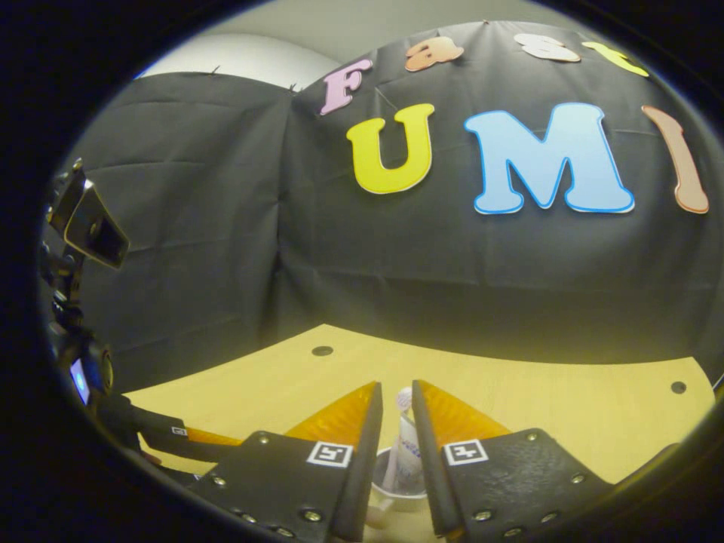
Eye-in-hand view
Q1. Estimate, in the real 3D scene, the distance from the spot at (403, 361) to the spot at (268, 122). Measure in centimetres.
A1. Best guess: 126.1 cm.

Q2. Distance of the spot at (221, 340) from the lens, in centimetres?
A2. The camera is 81.3 cm from the spot at (221, 340).

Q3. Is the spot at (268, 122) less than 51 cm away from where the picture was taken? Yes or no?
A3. No.

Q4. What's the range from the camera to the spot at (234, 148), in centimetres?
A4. Depth: 81.8 cm.

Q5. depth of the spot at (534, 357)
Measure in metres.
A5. I'd say 0.416 m.

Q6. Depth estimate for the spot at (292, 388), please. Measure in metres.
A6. Approximately 0.413 m.

